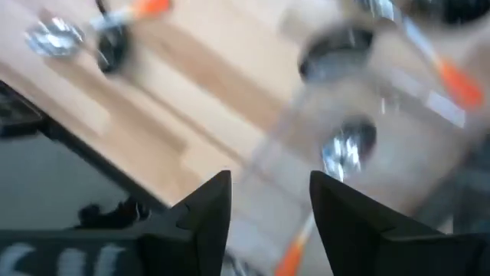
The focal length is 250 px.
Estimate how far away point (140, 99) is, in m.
0.28
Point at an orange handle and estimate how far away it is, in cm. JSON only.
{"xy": [465, 91], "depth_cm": 22.0}
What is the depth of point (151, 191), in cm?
29.4
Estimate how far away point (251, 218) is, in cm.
27.4
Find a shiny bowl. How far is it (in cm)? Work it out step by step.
Pixel: (347, 148)
Opposite edges: (334, 134), (364, 162)
Apparent span = √((364 − 334)² + (162 − 134)²) = 41 px
Physical span ≈ 4.0 cm
Distance from the camera = focal length × physical span / apparent span = 250 × 4.0 / 41 = 24.4 cm
